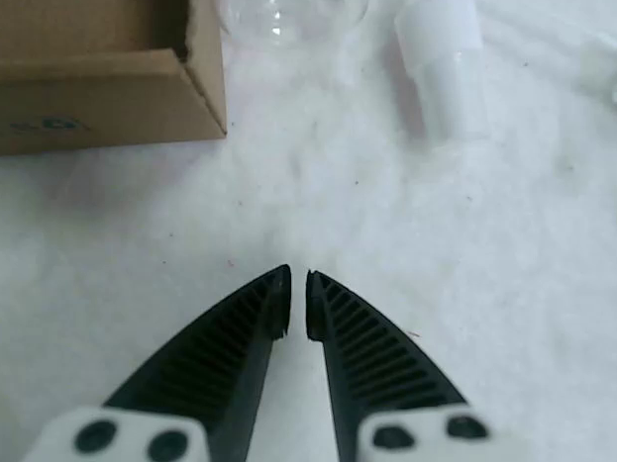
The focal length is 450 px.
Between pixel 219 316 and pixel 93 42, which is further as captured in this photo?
pixel 93 42

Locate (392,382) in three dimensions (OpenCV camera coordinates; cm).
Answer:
(1.7, 3.1, 9.1)

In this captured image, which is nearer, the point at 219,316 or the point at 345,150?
the point at 219,316

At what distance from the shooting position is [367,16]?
149mm

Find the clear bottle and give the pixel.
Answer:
[296,15]

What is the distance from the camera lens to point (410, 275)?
0.145 meters

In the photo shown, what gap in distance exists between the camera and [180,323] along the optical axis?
0.144 metres

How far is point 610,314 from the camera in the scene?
14.4 cm

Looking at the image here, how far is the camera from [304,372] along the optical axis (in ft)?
0.466

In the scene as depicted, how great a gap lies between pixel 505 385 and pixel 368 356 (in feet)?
0.231

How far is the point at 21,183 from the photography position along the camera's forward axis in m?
0.147

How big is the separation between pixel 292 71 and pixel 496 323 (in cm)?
10.6

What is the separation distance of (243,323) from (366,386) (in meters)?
0.036

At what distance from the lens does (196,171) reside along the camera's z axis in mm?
147

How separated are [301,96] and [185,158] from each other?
0.043 meters

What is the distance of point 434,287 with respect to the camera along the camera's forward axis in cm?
14.5

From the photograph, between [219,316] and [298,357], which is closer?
[219,316]

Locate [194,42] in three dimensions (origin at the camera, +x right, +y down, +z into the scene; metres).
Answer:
(-0.023, -0.039, 0.093)
